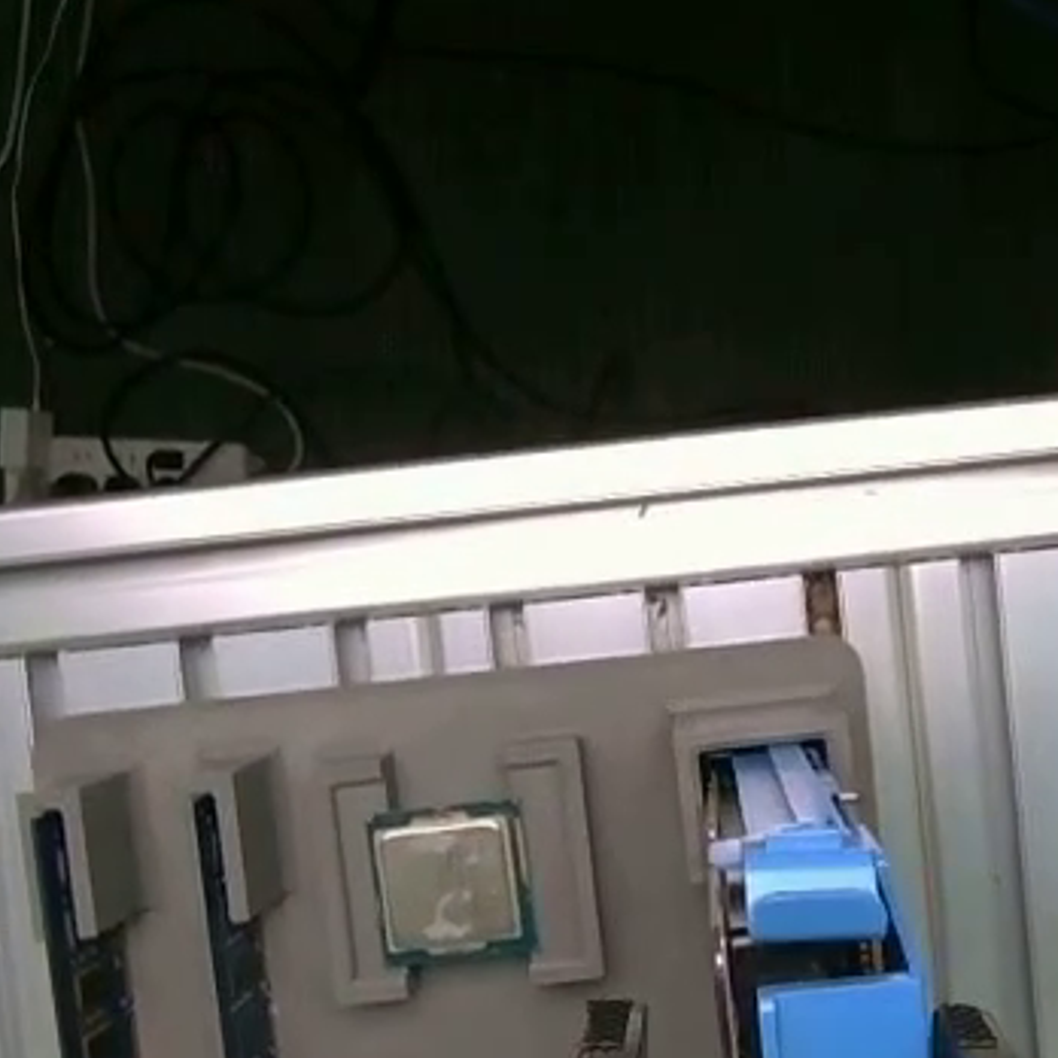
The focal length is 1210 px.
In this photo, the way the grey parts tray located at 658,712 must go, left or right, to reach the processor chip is left.
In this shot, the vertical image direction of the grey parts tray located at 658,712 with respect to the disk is up.
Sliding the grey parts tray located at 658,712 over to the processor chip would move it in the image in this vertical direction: down.
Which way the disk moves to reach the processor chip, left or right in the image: left.
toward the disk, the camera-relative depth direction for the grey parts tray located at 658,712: closer
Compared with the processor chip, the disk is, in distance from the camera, closer.
